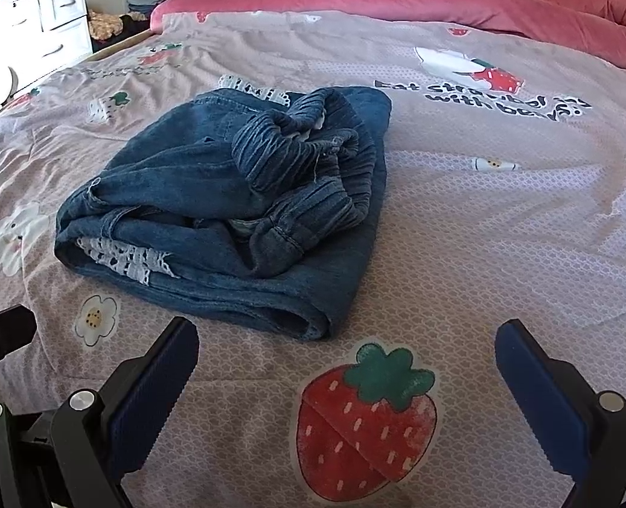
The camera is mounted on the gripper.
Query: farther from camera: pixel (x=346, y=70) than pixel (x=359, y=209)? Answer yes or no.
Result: Yes.
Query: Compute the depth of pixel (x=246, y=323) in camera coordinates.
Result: 16.6 centimetres.
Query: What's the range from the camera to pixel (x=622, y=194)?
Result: 19.2 centimetres.
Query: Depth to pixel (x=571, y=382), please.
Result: 6.6 centimetres.
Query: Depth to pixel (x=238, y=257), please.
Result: 15.9 centimetres.
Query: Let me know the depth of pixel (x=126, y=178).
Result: 16.6 centimetres.
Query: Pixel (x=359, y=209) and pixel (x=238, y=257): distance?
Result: 6.3 centimetres.
